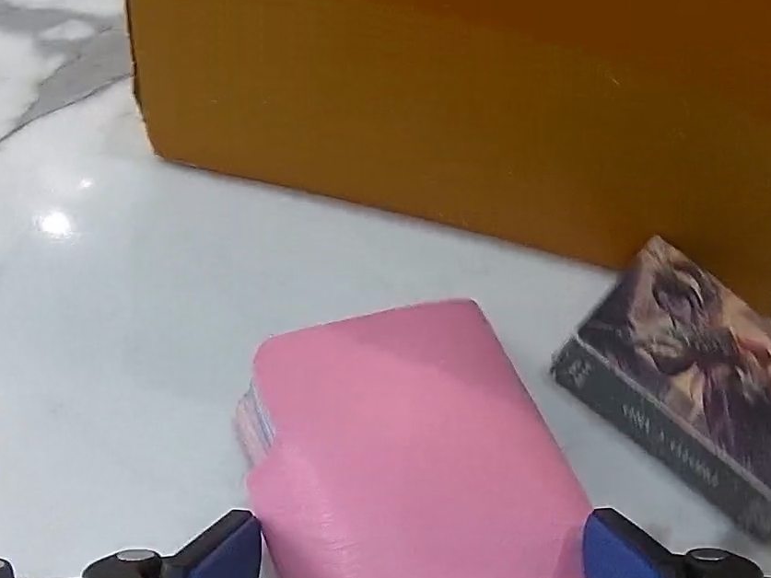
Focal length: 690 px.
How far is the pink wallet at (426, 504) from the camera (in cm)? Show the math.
Actual span ≈ 7.2 cm
Edges: (274, 561), (563, 453)
Span in the image = √((563 - 274)² + (561 - 453)²) = 309 px
Distance = focal length · actual span / span in the image = 690 · 7.2 / 309 = 16.1 cm
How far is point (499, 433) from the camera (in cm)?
16.2
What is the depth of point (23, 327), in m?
0.183
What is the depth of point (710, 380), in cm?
18.4
